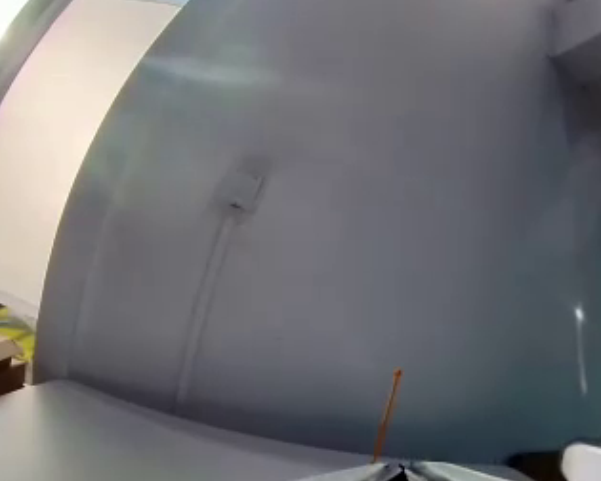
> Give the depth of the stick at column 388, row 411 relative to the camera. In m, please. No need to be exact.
around 0.62 m
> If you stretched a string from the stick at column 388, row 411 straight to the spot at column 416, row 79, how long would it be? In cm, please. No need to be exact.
around 95 cm
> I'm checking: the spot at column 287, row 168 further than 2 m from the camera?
nope
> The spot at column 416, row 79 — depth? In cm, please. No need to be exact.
around 81 cm
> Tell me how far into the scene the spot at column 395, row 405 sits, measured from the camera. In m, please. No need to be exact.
around 0.63 m
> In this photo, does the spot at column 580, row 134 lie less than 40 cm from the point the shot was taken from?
nope
